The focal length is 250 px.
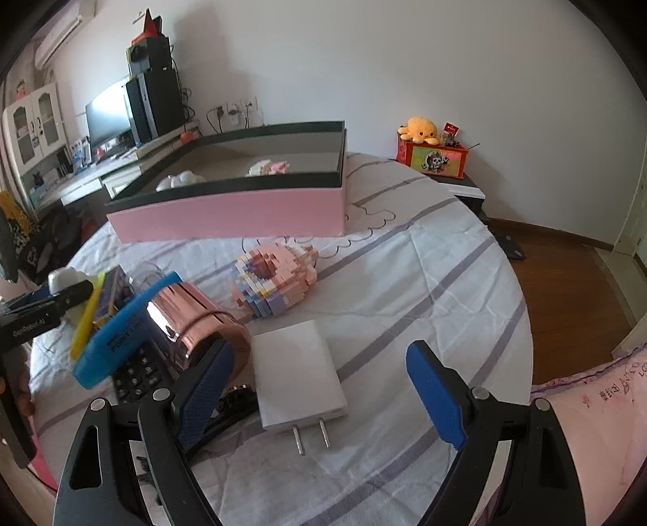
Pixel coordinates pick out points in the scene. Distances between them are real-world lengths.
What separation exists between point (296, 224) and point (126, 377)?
175 mm

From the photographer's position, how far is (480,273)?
0.548 ft

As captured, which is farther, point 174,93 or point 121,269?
point 174,93

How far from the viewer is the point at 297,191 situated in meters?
0.188

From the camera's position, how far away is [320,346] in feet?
0.389

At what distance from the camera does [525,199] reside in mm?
1189

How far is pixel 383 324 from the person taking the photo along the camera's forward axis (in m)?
0.145

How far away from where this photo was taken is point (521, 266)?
1.124 metres

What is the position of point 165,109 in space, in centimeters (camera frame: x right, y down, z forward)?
(-75.3, -82.7, 84.6)

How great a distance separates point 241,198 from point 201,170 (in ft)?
0.829

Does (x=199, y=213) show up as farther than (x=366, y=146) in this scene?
No

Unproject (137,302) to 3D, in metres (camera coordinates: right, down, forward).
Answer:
(-0.111, 0.015, 0.124)

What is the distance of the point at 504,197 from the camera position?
122.5 cm

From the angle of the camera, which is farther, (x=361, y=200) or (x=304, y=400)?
(x=361, y=200)

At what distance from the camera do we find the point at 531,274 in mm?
1076

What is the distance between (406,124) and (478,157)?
0.474m

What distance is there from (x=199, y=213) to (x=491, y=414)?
24.7 centimetres
